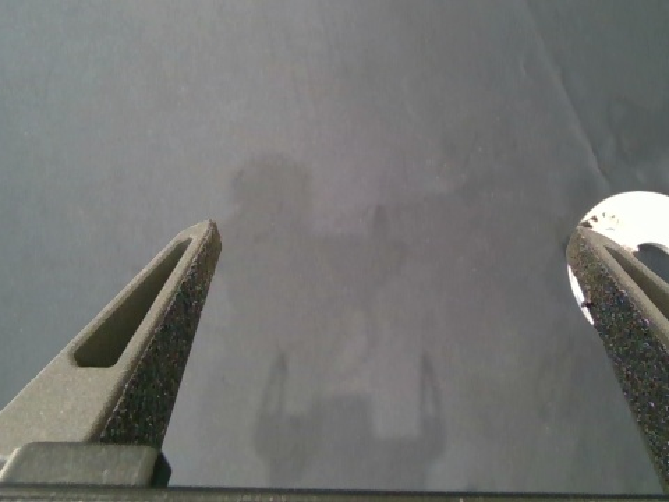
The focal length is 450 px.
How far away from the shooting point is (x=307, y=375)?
1.089 ft

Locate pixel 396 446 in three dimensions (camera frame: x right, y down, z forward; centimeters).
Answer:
(4.5, 13.9, 31.9)

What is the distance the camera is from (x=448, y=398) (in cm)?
32.8

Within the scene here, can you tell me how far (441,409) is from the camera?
12.84 inches

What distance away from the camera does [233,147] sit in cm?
38.1

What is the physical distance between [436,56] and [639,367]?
0.379 metres

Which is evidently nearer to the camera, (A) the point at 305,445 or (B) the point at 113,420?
(B) the point at 113,420

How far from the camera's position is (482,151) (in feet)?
1.256

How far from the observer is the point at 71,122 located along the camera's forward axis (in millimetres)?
384

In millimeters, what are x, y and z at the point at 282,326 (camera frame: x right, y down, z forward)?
(-39, 57, 342)

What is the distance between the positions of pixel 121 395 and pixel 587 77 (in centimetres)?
46.5

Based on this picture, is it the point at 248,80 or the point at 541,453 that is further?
the point at 248,80

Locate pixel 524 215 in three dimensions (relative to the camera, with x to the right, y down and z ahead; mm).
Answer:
(158, -30, 367)

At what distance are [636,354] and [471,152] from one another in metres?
0.316

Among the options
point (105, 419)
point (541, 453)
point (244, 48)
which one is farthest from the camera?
point (244, 48)

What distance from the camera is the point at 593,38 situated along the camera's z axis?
418mm

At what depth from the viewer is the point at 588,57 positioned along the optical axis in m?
0.412

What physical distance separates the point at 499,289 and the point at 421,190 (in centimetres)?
10.2

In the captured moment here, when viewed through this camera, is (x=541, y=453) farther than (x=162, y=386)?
Yes

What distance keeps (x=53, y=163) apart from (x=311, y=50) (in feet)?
0.774

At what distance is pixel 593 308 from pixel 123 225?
0.342 metres

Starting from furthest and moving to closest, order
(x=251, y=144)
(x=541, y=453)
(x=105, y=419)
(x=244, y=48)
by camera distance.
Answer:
(x=244, y=48) > (x=251, y=144) > (x=541, y=453) > (x=105, y=419)

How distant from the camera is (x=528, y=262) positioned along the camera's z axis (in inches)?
14.01
